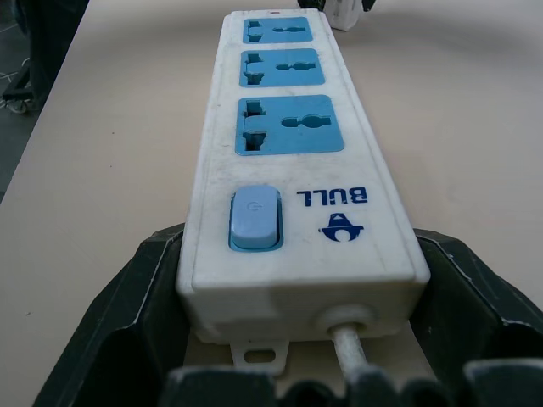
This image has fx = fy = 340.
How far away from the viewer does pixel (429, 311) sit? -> roughly 7.3 cm
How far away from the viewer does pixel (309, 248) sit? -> roughly 7.4 cm
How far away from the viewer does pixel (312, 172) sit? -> roughly 9.0 cm
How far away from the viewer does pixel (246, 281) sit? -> roughly 6.9 cm
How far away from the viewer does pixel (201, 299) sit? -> roughly 7.2 cm
